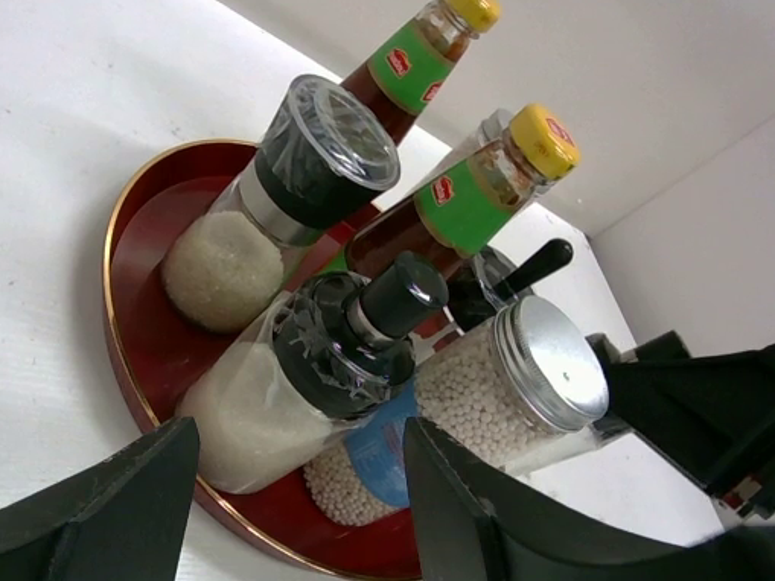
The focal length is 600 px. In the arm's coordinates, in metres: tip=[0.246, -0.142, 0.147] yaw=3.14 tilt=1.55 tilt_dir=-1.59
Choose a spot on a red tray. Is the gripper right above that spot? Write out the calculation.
Red tray: at (139, 342)
Spot straight below the gripper: (94, 577)
Error right in the image ≈ -0.006 m (measured parallel to the ground, though from here the point appears right of the landing spot)
Error up in the image ≈ 0.116 m
Image right, in the arm's axes = (cos(yaw), sin(yaw)) = (cos(3.14), sin(3.14)) = (-1.000, 0.002)
Image up, in the arm's axes = (-sin(yaw), cos(yaw)) = (-0.002, -1.000)
Move = error right × image right + error up × image up = -0.006 × (-1.000, 0.002) + 0.116 × (-0.002, -1.000) = (0.006, -0.116) m
Target = tip + move = (0.246, -0.142) + (0.006, -0.116) = (0.252, -0.258) m
Distance to move = √(0.006² + (-0.116)²) = 0.116 m
Lined up (within 0.02 m)? 0.116 ≥ 0.02, so no
